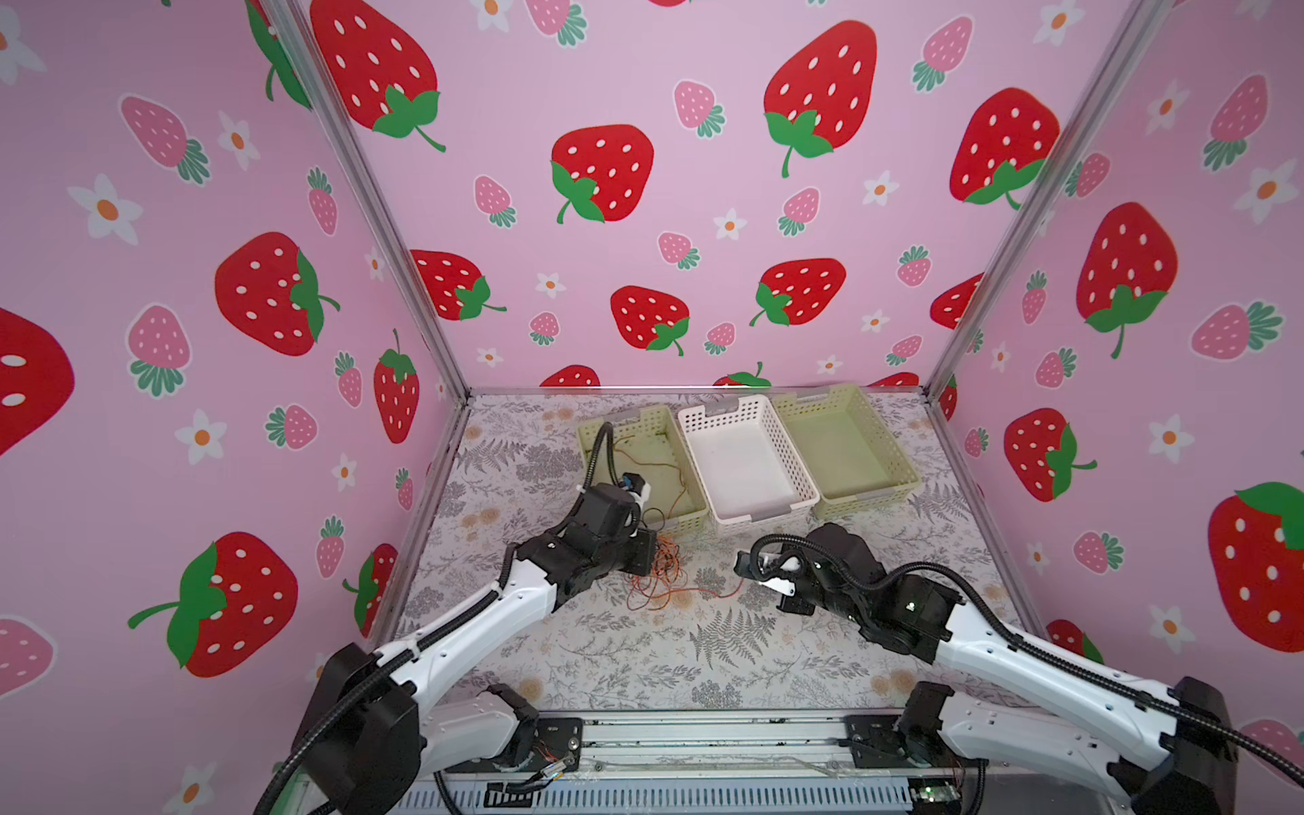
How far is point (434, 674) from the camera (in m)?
0.439
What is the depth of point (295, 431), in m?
0.727
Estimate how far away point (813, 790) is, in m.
0.718
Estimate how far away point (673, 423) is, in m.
1.066
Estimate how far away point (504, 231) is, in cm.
95.9
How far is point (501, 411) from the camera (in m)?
1.198
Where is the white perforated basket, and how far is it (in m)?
(741, 458), 1.090 m
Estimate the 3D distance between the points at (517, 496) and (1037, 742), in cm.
90.9
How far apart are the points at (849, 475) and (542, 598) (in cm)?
74.7
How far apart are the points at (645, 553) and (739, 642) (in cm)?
26.9
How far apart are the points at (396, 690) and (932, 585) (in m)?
0.547
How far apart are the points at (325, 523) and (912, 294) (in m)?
1.191
